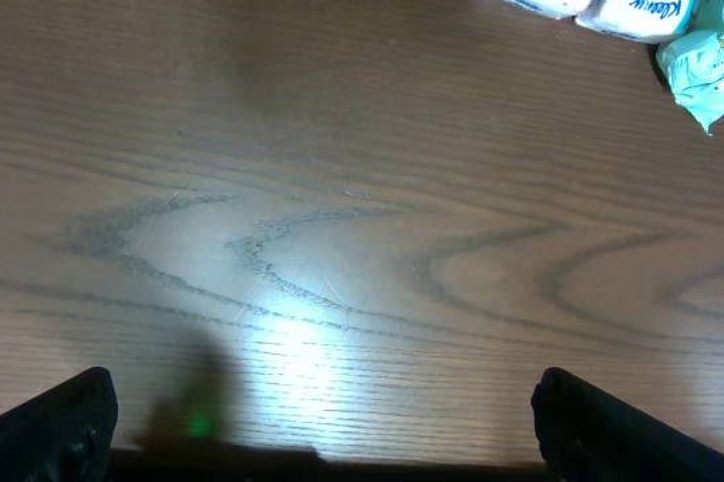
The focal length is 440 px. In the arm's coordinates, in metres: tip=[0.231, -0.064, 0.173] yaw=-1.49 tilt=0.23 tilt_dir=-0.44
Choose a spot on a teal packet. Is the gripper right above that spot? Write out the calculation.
Teal packet: at (703, 58)
Where the gripper would land: (284, 222)
Gap right in the picture: about 0.238 m
Gap up in the picture: about 0.098 m
Picture right, in the arm's axes = (cos(yaw), sin(yaw)) = (cos(-1.49), sin(-1.49)) = (0.081, -0.997)
Picture up, in the arm's axes = (-sin(yaw), cos(yaw)) = (0.997, 0.081)
Move = gap right * picture right + gap up * picture up = 0.238 * (0.081, -0.997) + 0.098 * (0.997, 0.081) = (0.117, -0.229) m
Goal = tip + move = (0.231, -0.064) + (0.117, -0.229) = (0.348, -0.293) m
Distance to move = sqrt(0.117^2 + (-0.229)^2) = 0.257 m
Lined up (within 0.02 m)? 0.257 >= 0.02, so no
